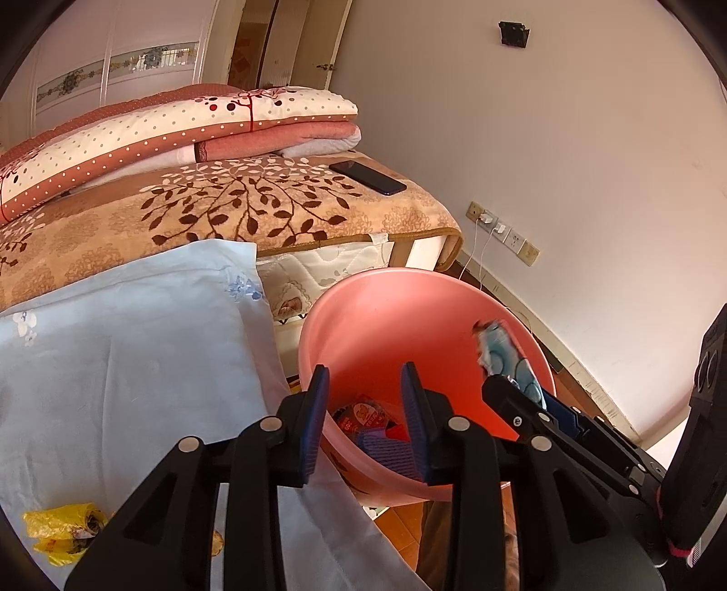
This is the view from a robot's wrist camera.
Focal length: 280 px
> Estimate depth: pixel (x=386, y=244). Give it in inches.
around 20.6 in
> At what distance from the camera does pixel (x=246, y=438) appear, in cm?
around 6.9 cm
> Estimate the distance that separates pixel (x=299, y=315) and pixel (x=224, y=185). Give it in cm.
around 26.2 cm
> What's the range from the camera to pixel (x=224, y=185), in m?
around 0.380 m
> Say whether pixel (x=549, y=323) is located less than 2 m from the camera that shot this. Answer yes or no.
yes
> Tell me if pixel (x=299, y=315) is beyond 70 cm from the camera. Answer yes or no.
no
